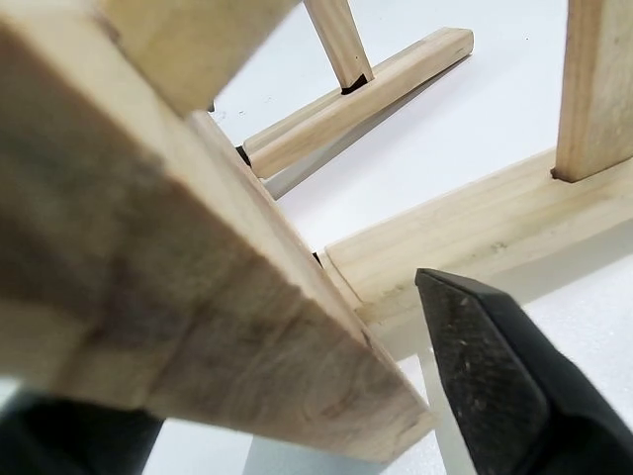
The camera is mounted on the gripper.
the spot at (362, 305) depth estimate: 0.111 metres
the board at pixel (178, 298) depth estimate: 0.046 metres
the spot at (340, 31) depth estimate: 0.201 metres
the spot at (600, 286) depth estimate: 0.107 metres
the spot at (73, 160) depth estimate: 0.035 metres
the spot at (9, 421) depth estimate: 0.045 metres
